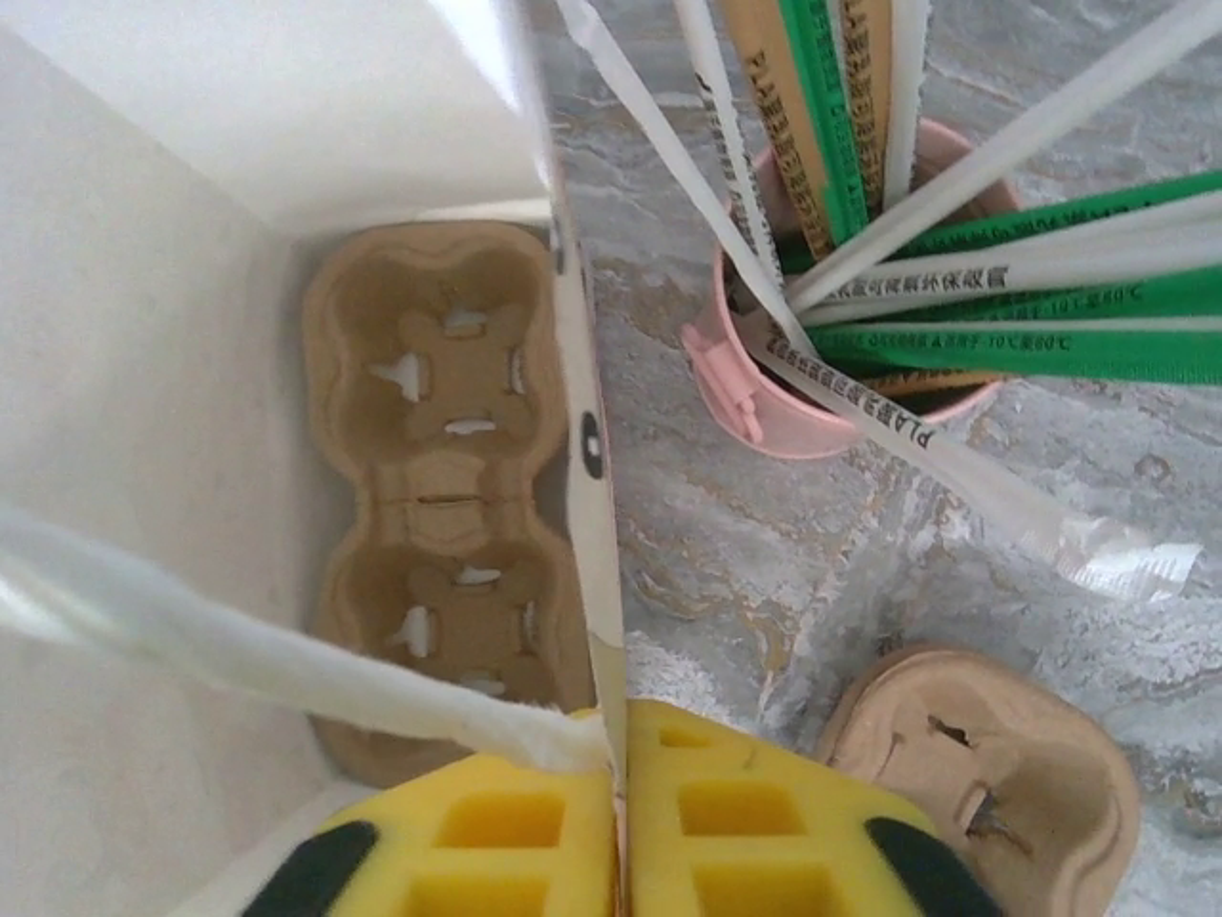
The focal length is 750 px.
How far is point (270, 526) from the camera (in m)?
0.273
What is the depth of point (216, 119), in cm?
21.1
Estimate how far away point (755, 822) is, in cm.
7.2
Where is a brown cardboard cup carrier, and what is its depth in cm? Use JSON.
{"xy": [1016, 774], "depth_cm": 29.3}
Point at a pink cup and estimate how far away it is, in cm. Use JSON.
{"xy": [753, 409], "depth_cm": 23.4}
